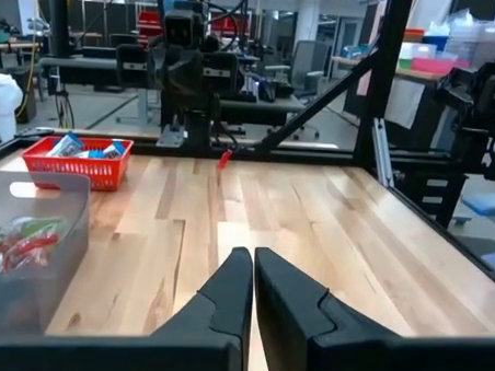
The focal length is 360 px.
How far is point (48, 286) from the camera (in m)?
0.295
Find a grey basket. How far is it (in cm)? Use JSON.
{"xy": [7, 306], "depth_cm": 25.1}
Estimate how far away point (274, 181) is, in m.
0.657
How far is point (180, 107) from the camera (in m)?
0.717
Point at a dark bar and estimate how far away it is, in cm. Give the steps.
Pixel: (277, 137)
Edges: (260, 150), (378, 57)
Size in pixels = √((378 − 260)² + (150 − 57)²) = 150 px
True size ≈ 28.5 cm
Distance from the camera = focal length × true size / size in pixels = 360 × 28.5 / 150 = 68.4 cm
